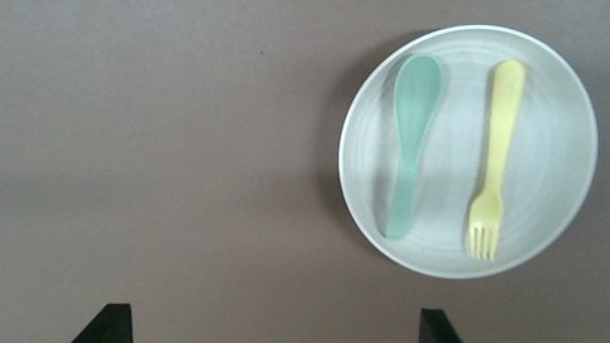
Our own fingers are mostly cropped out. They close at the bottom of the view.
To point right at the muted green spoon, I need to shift 10 cm right and 10 cm up.
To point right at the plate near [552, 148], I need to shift 21 cm right and 4 cm up.
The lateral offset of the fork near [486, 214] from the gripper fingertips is 16 cm right.
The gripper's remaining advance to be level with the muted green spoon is 22 cm.
